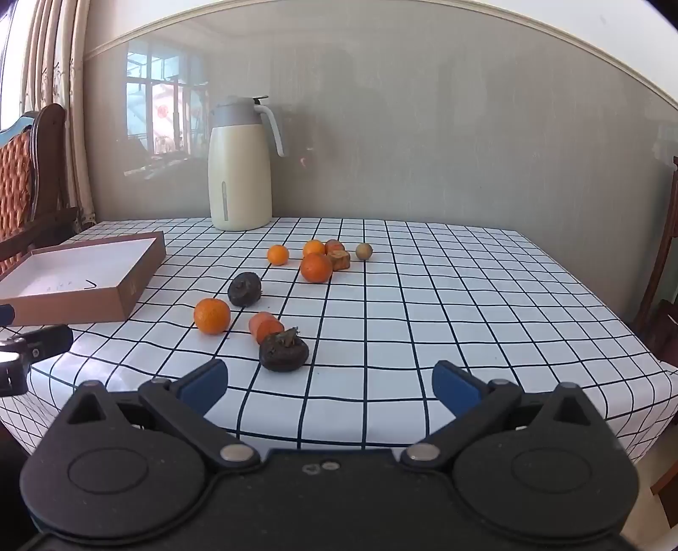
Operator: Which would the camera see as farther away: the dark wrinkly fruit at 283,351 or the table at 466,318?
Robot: the table
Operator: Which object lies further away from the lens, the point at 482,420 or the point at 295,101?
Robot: the point at 295,101
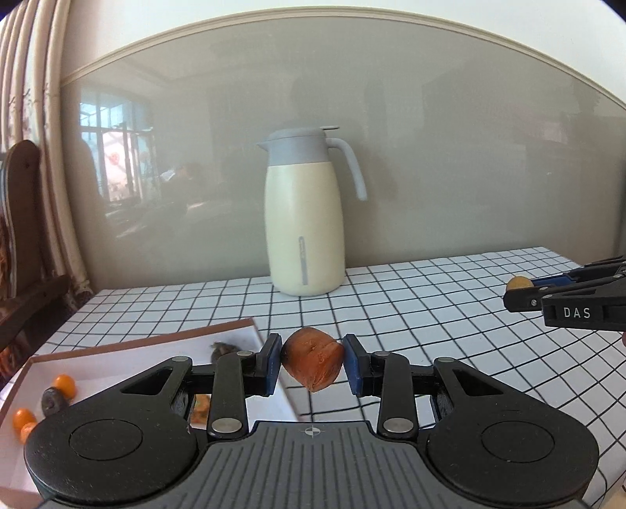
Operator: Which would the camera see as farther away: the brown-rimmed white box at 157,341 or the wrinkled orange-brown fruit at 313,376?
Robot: the brown-rimmed white box
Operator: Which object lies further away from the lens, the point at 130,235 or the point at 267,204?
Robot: the point at 130,235
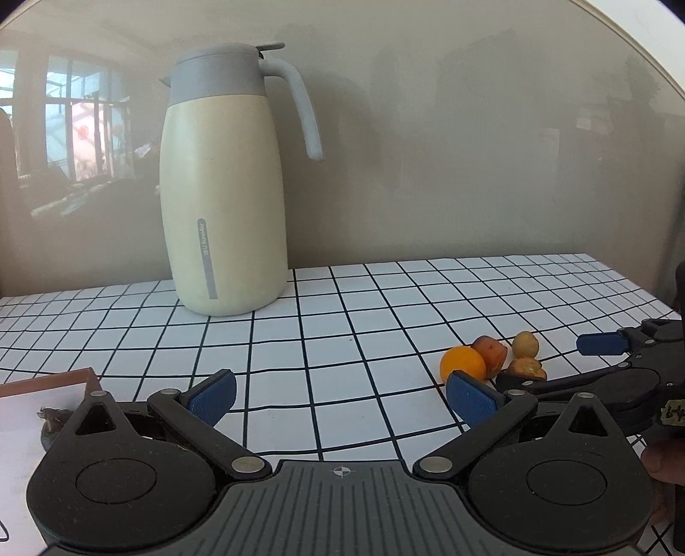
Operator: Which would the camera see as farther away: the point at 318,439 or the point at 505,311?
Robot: the point at 505,311
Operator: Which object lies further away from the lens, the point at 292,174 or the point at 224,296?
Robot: the point at 292,174
